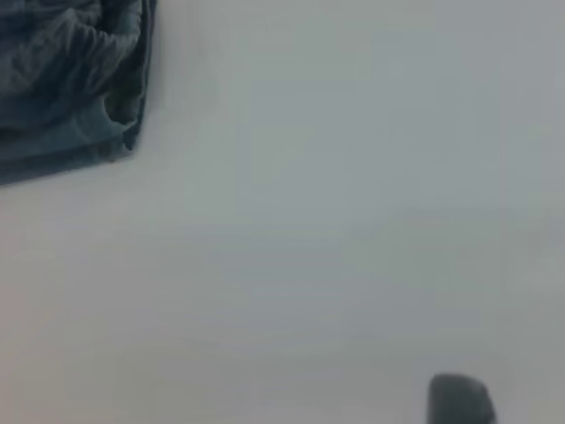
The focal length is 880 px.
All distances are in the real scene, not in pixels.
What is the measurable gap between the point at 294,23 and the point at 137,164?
0.400ft

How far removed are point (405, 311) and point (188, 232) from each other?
11.8 cm

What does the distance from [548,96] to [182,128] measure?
0.198 meters

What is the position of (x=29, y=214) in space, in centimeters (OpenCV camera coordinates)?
(-13.1, 0.1, 46.8)

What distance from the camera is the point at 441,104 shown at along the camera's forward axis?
0.469 m

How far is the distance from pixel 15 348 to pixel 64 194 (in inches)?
3.32

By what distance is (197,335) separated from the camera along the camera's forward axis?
1.394 feet

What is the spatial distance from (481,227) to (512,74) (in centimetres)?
9.6

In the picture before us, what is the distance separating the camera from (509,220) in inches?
17.00

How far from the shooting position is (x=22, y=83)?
1.522 feet

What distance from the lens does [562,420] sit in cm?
38.4

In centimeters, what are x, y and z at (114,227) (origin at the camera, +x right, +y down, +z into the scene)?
(-8.6, 0.8, 45.8)

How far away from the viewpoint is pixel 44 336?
435mm

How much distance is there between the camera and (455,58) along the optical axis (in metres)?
0.481

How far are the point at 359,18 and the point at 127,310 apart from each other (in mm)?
210

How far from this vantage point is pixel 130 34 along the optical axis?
1.554 feet

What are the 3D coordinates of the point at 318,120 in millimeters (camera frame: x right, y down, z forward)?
(19, -49, 474)

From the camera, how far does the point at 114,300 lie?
1.441 ft
